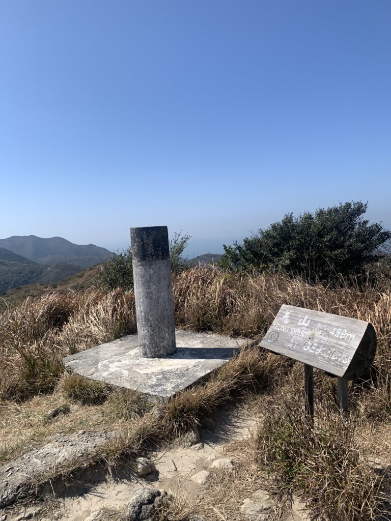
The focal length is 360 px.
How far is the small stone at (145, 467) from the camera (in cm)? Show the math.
Edge pixels: (135, 469), (156, 469)
True span ≈ 16.6 cm
Span in pixels = 156 - 135 = 21 px
Depth = focal length * true span / span in pixels = 360 * 16.6 / 21 = 284.6 cm
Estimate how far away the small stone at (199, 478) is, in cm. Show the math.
Edge pixels: (190, 477), (208, 477)
True span ≈ 14.1 cm
Span in pixels = 208 - 190 = 18 px
Depth = focal length * true span / span in pixels = 360 * 14.1 / 18 = 282.0 cm
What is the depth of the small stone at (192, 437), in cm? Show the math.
Edge pixels: (191, 431), (191, 446)
True span ≈ 14.1 cm
Span in pixels = 446 - 431 = 15 px
Depth = focal length * true span / span in pixels = 360 * 14.1 / 15 = 338.4 cm
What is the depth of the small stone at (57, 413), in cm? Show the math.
Edge pixels: (44, 418), (70, 408)
True span ≈ 29.2 cm
Span in pixels = sqrt((70 - 44)^2 + (418 - 408)^2) = 28 px
Depth = focal length * true span / span in pixels = 360 * 29.2 / 28 = 375.4 cm
